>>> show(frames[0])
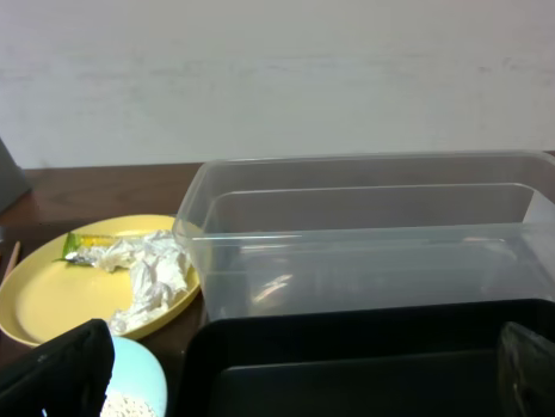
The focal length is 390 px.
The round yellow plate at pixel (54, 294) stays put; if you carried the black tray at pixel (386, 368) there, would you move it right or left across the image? left
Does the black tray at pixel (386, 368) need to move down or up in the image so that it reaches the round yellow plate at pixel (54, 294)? up
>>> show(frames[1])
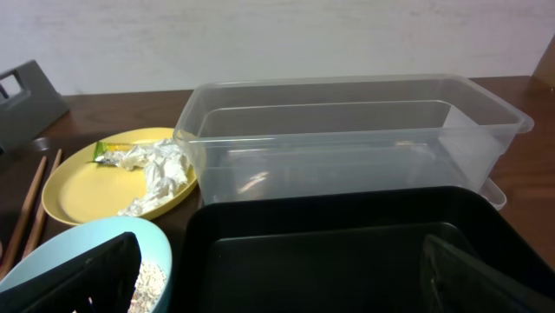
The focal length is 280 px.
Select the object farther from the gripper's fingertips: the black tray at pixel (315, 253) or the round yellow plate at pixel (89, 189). round yellow plate
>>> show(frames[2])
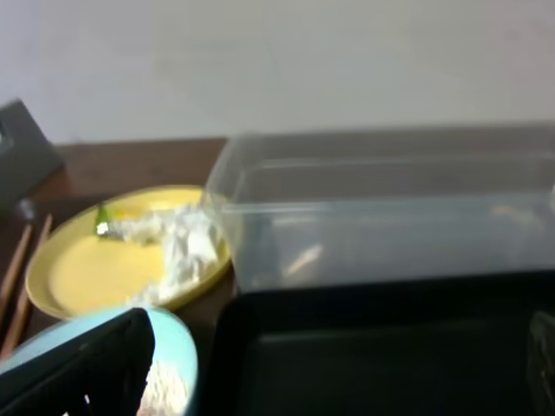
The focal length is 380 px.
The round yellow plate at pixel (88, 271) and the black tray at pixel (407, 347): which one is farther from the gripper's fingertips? round yellow plate
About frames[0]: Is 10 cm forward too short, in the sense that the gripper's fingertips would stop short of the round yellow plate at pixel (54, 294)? Yes.
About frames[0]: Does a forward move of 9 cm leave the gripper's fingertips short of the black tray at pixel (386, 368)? Yes.
